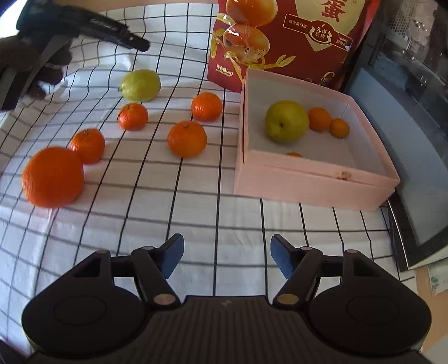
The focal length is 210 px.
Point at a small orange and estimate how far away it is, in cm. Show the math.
Location: (187, 138)
Opposite edges: (167, 139), (206, 139)
Span in the image = 206 - 167 = 39 px
Actual span ≈ 4.6 cm
Depth = focal length · actual span / span in the image = 210 · 4.6 / 39 = 24.8 cm
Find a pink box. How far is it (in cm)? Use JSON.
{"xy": [352, 172], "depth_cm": 18.7}
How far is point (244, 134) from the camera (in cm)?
19.5
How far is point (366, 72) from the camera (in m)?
0.271
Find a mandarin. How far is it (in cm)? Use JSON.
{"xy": [133, 115], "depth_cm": 25.3}
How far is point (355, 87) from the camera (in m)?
0.309
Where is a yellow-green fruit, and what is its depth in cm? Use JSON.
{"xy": [140, 85], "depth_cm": 26.8}
